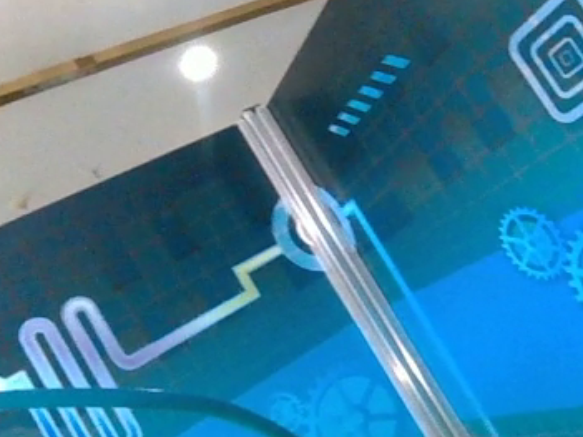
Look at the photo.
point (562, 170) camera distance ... 575 millimeters
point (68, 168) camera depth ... 2712 millimeters
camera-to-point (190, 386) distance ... 834 millimeters
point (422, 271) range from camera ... 820 millimeters
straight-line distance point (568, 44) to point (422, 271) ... 373 millimeters
